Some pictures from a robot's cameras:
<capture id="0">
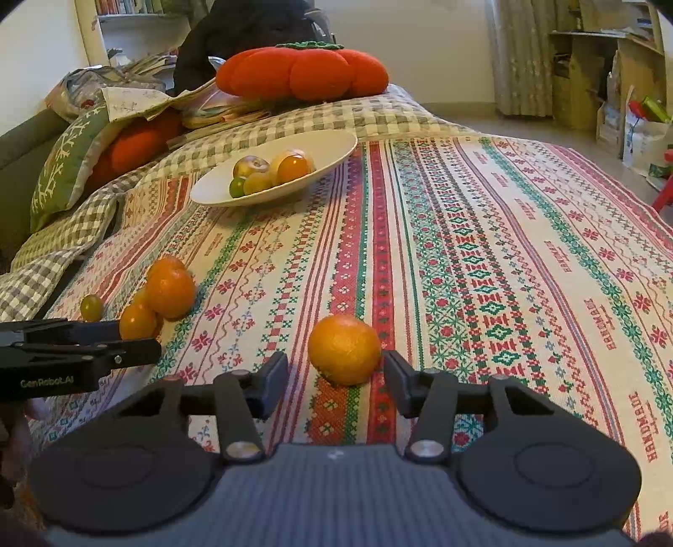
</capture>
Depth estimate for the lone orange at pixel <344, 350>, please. approx. 13.3 centimeters
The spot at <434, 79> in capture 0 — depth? approx. 168.0 centimeters
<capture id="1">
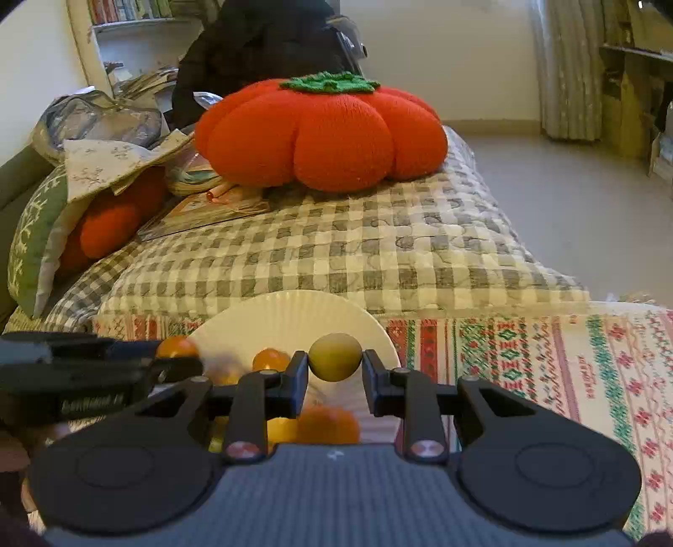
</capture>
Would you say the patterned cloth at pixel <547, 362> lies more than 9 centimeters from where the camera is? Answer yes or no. yes
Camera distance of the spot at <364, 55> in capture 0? approx. 47.1 centimeters
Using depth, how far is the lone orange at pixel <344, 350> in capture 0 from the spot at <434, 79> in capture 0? approx. 219.4 centimeters
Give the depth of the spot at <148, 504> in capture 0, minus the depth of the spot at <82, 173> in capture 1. -32.7 centimeters
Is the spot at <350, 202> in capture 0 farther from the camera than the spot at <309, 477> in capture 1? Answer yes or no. yes
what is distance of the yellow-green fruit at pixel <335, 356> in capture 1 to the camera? approx. 12.5 centimeters
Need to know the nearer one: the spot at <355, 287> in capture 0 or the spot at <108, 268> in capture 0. the spot at <355, 287> in capture 0
